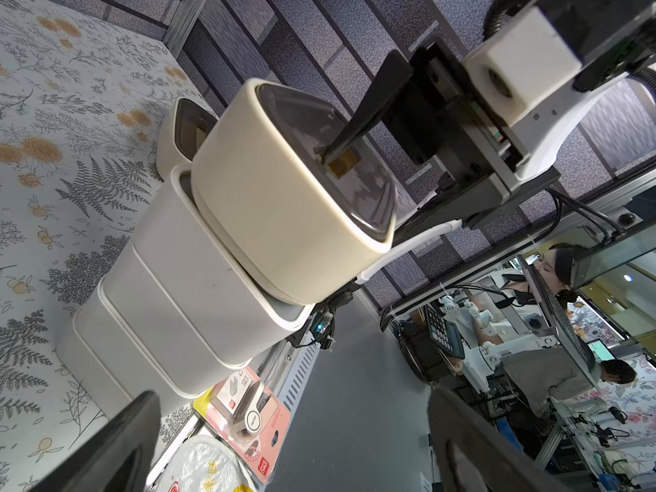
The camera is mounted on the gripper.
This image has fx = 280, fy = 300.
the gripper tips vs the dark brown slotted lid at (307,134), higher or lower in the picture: Lower.
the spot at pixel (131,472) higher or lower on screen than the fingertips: Lower.
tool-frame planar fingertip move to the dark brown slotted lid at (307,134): Right: 9 millimeters, up: 71 millimeters.
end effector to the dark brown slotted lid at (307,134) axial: 94 millimeters.
